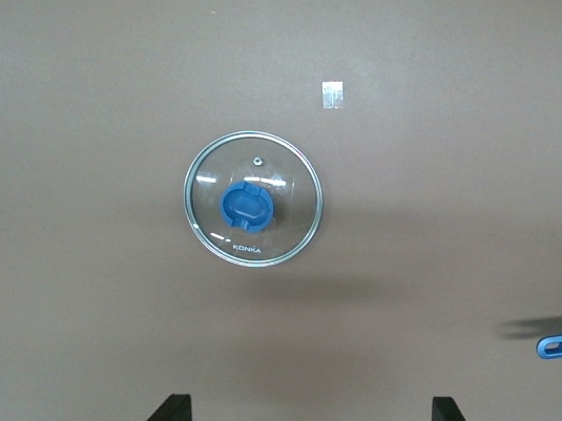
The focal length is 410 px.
**how far left-right is the lid relative to the hand
A. 0.087 m left B. 0.087 m right**
A

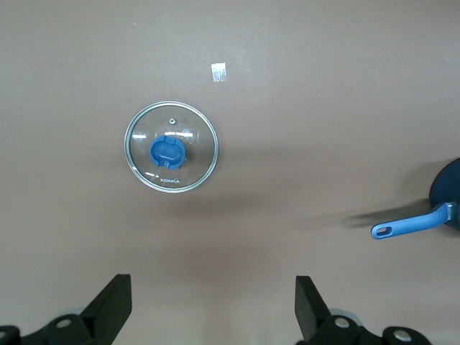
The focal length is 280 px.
**how far left-right is the lid located at 171,146 relative to the hand
A. 0.093 m right B. 0.093 m left**
B

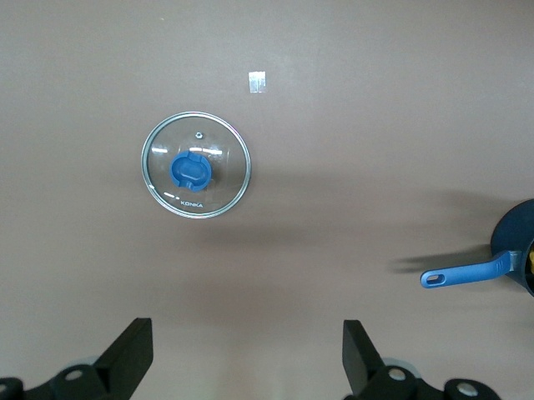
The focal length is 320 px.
**how far left-right is the lid relative to the hand
A. 0.098 m right B. 0.098 m left**
B

